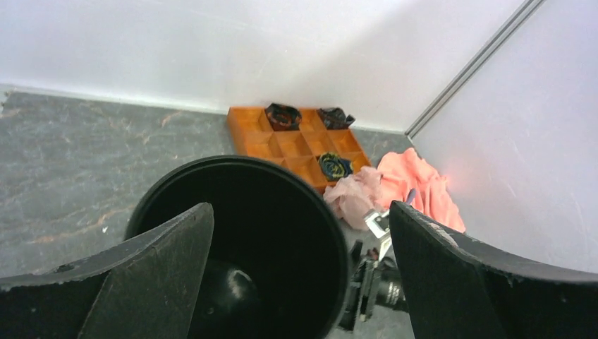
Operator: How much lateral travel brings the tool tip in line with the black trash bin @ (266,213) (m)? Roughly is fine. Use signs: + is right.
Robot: -0.05
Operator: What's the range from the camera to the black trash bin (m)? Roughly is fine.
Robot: 0.43
